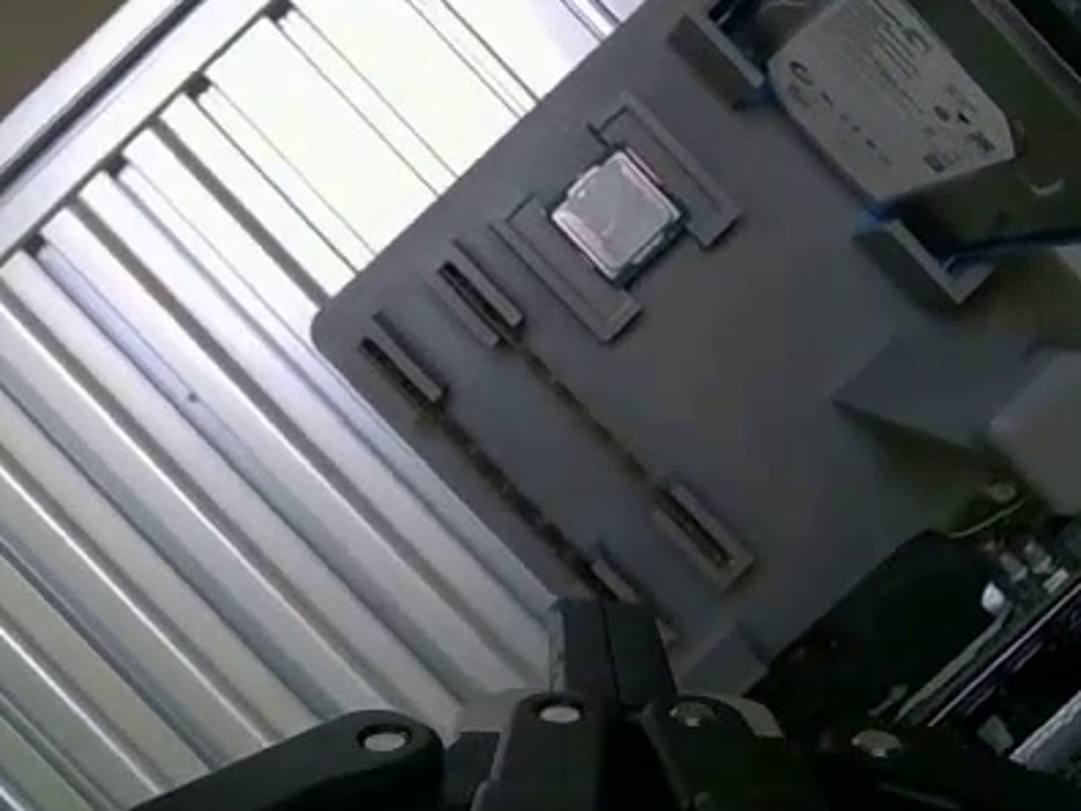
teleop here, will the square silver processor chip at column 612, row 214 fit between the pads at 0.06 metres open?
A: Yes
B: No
A: Yes
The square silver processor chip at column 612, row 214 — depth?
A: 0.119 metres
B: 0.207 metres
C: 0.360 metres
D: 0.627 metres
C: 0.360 metres
